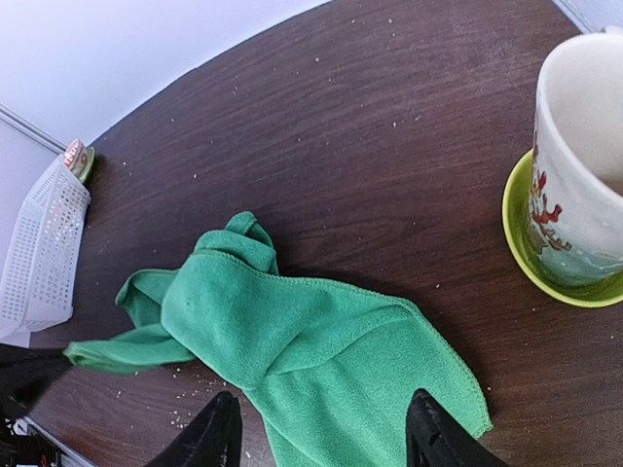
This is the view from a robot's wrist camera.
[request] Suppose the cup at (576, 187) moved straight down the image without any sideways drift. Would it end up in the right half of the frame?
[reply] yes
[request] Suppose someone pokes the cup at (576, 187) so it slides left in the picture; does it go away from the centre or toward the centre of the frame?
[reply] toward the centre
